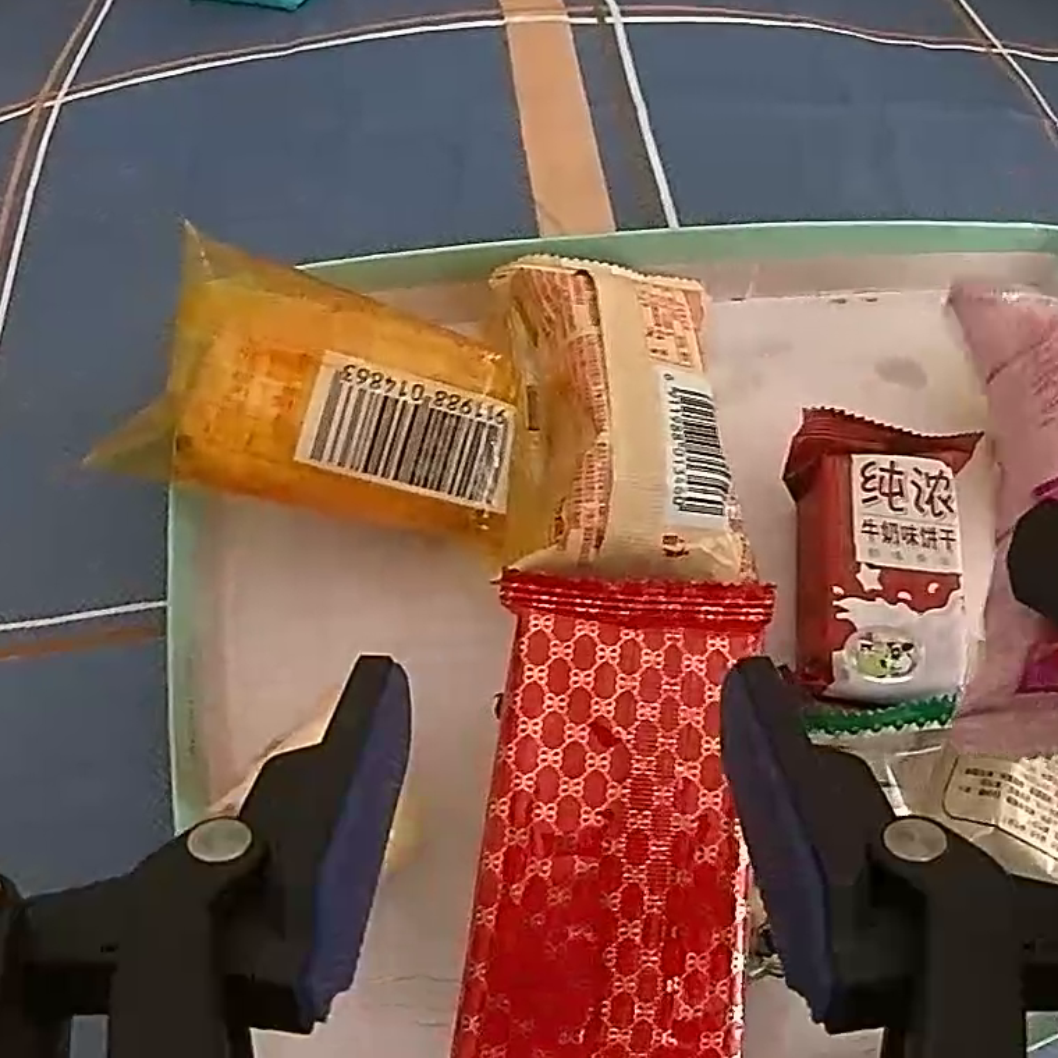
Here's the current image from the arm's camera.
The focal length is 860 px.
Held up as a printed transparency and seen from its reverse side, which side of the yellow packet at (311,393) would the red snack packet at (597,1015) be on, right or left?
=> left
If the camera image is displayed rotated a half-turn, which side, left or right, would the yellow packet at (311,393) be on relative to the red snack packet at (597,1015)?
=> right
